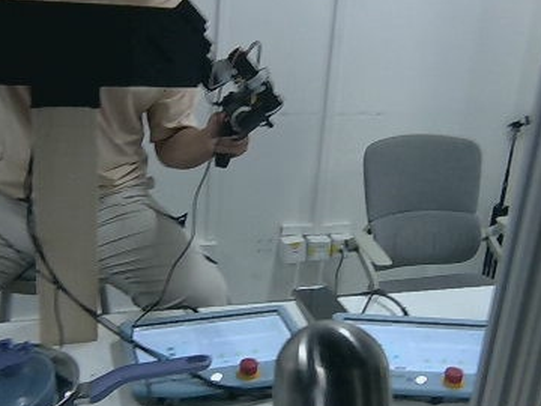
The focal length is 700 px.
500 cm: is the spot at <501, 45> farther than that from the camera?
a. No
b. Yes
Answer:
a
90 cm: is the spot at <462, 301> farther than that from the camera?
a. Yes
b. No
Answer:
a
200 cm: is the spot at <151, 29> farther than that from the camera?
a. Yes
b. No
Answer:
b
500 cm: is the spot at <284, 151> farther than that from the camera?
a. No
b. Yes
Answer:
a
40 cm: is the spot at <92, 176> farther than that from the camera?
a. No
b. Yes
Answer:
b
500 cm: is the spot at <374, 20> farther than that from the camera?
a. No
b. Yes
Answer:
a
